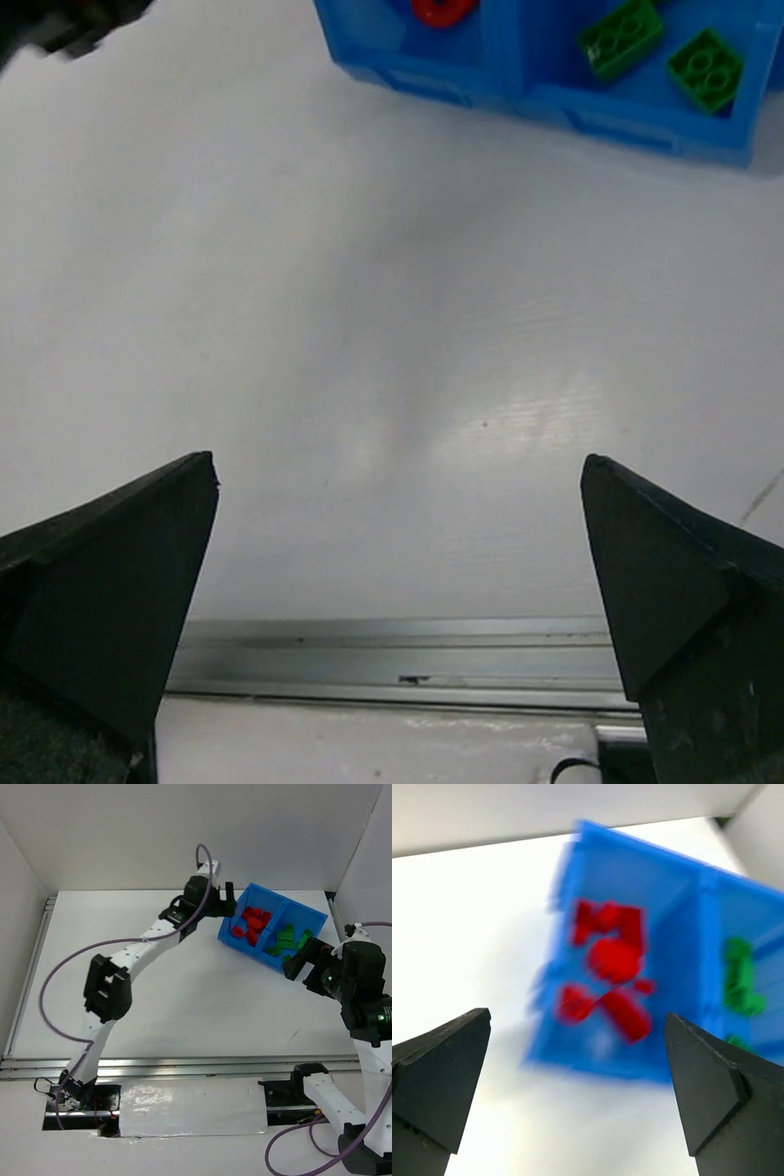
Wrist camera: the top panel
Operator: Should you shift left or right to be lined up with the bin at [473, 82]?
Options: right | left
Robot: right
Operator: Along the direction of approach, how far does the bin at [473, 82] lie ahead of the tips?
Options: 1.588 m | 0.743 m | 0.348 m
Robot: 0.348 m
